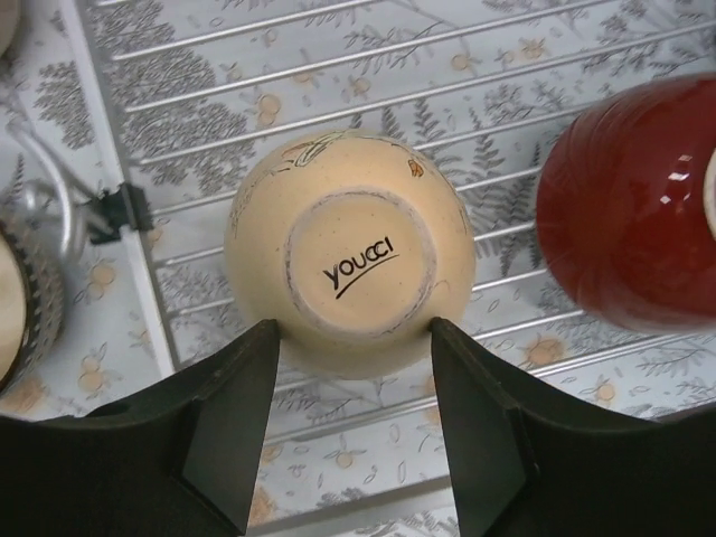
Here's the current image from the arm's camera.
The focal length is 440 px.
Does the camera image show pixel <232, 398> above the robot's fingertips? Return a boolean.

False.

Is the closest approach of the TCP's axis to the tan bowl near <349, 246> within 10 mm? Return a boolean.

false

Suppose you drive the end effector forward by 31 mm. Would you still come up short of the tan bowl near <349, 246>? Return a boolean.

false

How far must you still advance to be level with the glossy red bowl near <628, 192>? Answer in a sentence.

Along the gripper's pointing direction, the glossy red bowl near <628, 192> lies ahead of the fingertips by 47 mm.

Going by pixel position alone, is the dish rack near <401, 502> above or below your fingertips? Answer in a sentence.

In the picture, the dish rack near <401, 502> is below the fingertips.

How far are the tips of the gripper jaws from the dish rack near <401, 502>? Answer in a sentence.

Measured at the fingertips, my distance to the dish rack near <401, 502> is 68 mm.

